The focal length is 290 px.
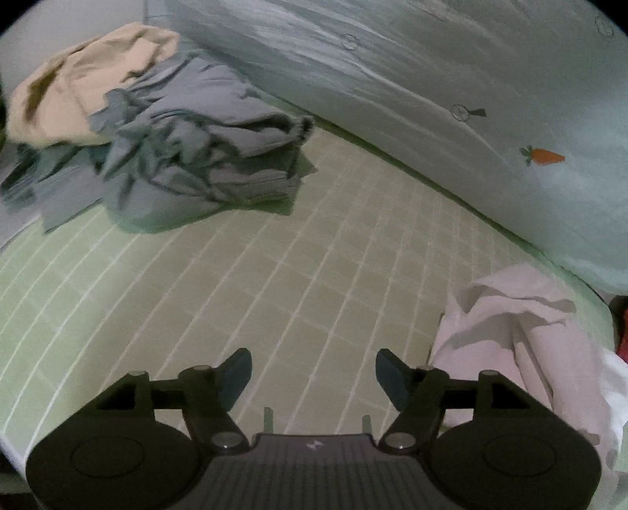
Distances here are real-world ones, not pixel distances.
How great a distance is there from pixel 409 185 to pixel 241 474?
1.617 feet

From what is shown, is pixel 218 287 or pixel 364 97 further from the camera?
pixel 364 97

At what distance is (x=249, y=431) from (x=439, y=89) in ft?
1.49

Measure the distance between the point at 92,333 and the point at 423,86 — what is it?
497mm

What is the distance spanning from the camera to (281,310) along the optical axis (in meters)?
0.28

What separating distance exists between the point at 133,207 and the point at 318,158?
290 millimetres

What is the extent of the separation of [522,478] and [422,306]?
0.30 m

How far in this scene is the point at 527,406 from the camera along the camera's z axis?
65 millimetres

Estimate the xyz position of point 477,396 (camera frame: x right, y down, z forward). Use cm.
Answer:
(4.9, 3.6, 7.5)

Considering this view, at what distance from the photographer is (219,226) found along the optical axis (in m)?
0.32

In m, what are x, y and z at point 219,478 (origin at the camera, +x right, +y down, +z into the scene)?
(-0.019, 0.038, 0.044)

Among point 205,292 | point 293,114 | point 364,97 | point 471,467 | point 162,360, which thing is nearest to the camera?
point 471,467

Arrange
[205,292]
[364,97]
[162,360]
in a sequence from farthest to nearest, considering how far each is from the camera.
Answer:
[364,97], [205,292], [162,360]

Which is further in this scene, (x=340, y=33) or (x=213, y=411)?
(x=340, y=33)

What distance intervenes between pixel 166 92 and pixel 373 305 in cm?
40.4

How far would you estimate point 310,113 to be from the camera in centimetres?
48.1

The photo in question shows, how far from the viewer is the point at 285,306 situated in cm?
28.6

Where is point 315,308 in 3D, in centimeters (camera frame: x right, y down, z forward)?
(-0.3, 2.9, 29.3)

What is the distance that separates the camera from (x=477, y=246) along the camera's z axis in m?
0.42

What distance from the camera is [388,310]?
314 mm

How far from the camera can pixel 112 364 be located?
0.21 meters

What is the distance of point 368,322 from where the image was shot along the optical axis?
0.30 metres

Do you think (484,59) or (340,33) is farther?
(340,33)
